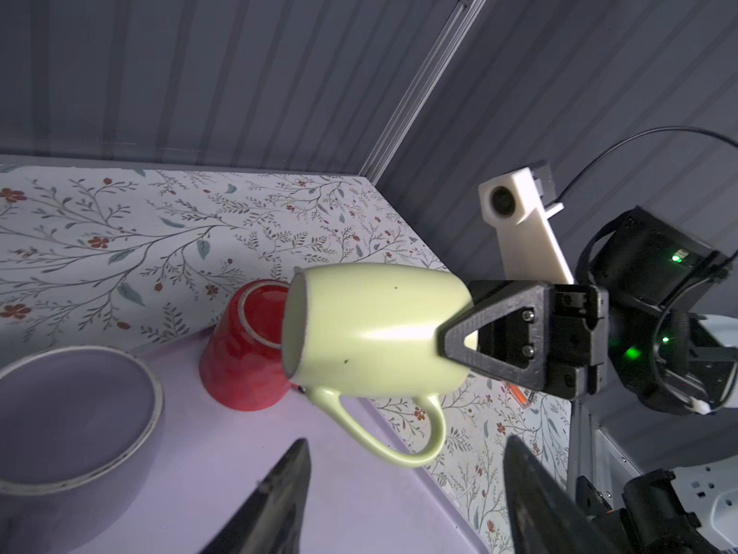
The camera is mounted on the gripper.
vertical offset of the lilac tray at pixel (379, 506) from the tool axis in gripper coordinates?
down 237 millimeters
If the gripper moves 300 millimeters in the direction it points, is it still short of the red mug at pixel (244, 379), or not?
no
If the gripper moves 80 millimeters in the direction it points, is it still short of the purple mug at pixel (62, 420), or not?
no
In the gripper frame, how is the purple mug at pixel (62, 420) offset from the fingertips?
left 173 millimeters / down 44 millimeters / forward 51 millimeters
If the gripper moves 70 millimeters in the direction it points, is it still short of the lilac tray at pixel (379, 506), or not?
yes
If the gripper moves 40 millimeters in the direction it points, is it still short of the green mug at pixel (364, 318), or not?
yes
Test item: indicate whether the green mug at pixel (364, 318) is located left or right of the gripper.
left
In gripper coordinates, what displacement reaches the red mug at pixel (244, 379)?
left 134 millimeters / down 101 millimeters / forward 138 millimeters
